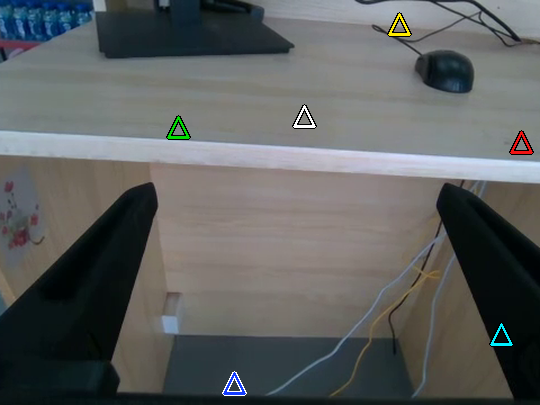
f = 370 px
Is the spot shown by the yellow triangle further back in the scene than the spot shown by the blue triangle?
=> Nope.
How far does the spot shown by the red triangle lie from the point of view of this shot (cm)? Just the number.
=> 28.9
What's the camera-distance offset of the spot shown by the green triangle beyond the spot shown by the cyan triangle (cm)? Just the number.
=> 17.1
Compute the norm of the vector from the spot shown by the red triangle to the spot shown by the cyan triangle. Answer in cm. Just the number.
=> 25.3
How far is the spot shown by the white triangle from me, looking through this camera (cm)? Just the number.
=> 30.1
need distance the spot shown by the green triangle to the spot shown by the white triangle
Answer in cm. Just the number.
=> 10.2
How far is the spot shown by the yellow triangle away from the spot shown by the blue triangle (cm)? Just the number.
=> 93.3
